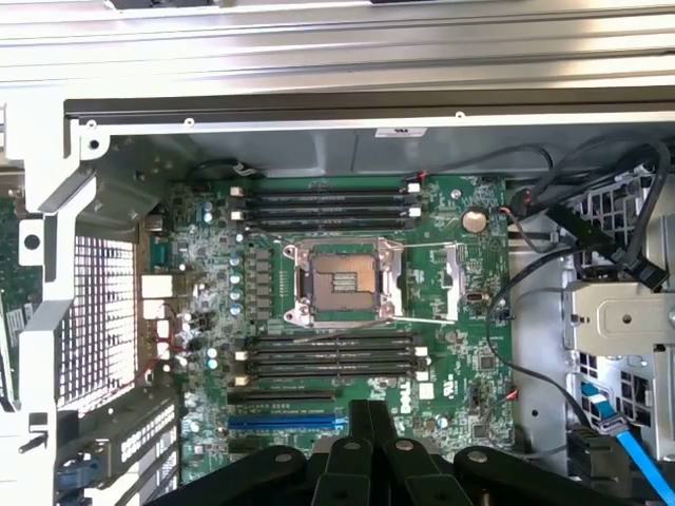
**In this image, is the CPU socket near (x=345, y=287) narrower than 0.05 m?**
no

